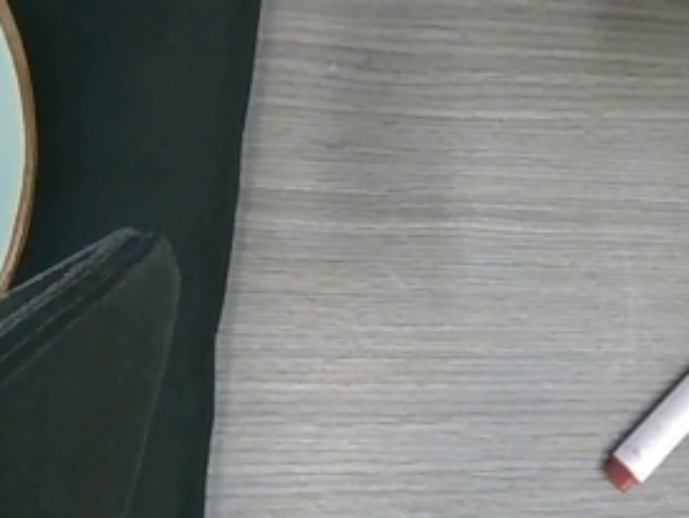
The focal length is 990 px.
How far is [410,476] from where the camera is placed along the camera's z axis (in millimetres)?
327

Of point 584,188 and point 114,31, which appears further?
point 584,188

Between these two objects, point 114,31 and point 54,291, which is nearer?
point 54,291

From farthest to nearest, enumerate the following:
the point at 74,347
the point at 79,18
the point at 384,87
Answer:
the point at 384,87, the point at 79,18, the point at 74,347

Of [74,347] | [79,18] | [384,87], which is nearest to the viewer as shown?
[74,347]

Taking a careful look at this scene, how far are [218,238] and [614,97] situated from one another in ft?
0.45

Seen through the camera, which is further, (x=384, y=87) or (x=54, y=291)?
(x=384, y=87)

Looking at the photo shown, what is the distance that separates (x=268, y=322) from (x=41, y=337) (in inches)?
8.08

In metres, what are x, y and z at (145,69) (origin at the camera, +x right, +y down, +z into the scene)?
(-0.057, -0.055, 0.293)

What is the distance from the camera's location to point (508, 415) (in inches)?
12.94

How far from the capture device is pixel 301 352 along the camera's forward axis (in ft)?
1.04

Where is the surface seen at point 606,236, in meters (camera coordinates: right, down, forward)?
(0.088, -0.007, 0.325)

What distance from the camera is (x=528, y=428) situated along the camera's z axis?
0.33m

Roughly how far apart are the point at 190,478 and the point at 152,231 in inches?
2.95

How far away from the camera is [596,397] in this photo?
33.2cm

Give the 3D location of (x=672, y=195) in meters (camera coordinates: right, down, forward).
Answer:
(0.111, -0.021, 0.326)

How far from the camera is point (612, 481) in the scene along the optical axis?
1.082 ft

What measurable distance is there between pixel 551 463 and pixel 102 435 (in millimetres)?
230

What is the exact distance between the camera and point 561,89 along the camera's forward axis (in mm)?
317

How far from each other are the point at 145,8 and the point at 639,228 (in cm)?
17.3

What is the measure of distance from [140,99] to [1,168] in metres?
0.04

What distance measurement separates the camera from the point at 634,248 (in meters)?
0.33

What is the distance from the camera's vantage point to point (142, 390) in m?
0.14
